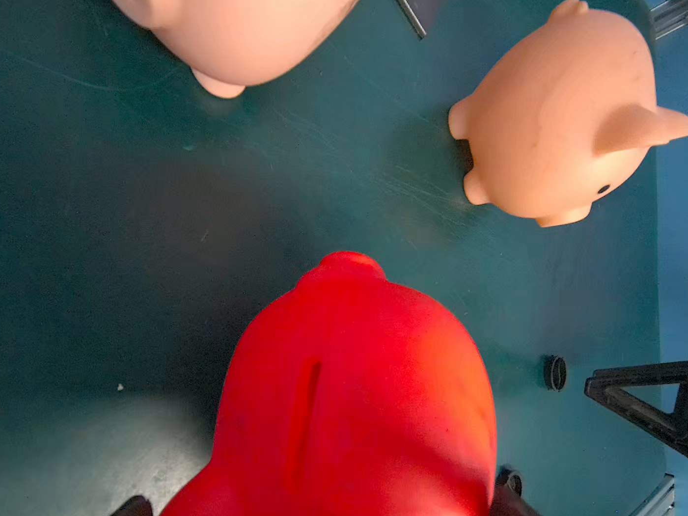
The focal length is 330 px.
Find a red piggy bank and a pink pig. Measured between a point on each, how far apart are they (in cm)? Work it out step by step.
Red piggy bank: pixel (344, 485), depth ≈ 7.7 cm
Pink pig: pixel (563, 121), depth ≈ 18.7 cm
Gap in the image plane ≈ 18.9 cm
Depth gap = 18.7 − 7.7 = 11.0 cm
Total distance = √(gap in the image plane² + depth gap²) = √(18.9² + 11.0²) = 21.9 cm
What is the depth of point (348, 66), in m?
0.20
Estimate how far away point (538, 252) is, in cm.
32.0
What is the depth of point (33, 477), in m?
0.12
